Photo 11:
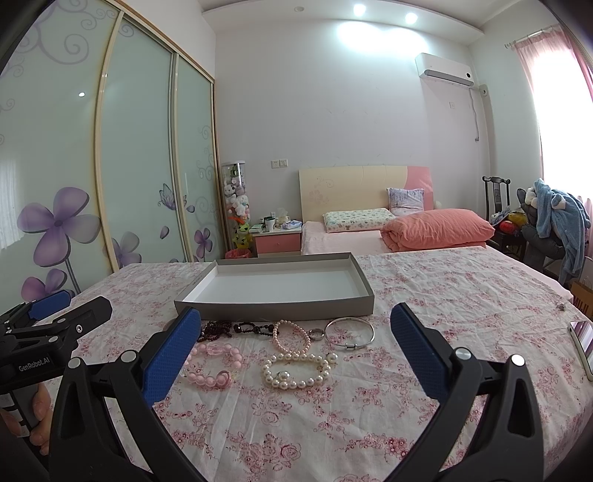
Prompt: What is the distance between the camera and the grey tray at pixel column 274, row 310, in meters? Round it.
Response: 0.3

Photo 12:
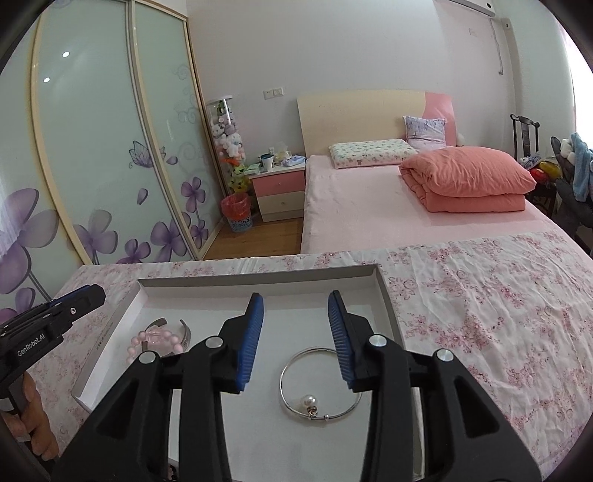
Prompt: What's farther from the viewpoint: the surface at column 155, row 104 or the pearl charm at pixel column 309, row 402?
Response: surface at column 155, row 104

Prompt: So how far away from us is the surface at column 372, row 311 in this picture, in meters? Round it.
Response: 0.2

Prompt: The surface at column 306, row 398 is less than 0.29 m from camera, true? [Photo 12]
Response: Yes.

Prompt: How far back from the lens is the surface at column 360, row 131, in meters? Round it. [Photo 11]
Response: 2.2

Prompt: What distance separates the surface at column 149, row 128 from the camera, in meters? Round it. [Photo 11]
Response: 1.2

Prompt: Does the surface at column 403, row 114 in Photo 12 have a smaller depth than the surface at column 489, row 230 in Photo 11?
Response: No.

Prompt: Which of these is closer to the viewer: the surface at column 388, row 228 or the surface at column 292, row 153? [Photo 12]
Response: surface at column 388, row 228

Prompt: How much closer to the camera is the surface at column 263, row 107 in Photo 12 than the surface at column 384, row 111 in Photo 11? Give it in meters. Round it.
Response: 0.3

